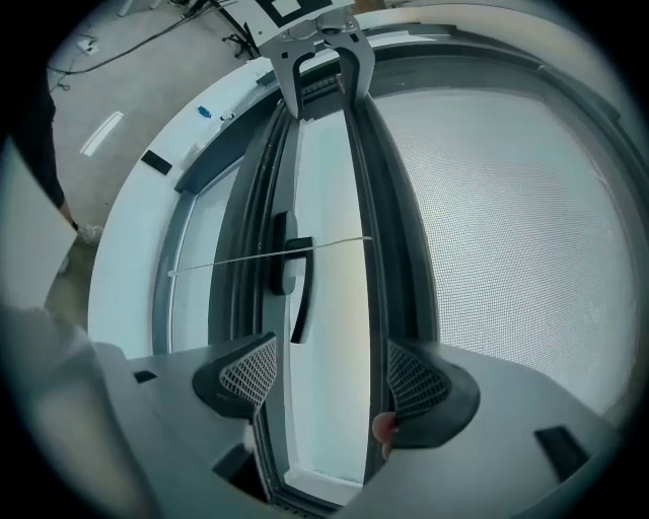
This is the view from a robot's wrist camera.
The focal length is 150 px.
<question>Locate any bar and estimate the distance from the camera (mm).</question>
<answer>(390, 233), 95 mm</answer>
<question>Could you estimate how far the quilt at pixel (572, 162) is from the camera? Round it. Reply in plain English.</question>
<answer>This photo doesn't show any quilt.</answer>
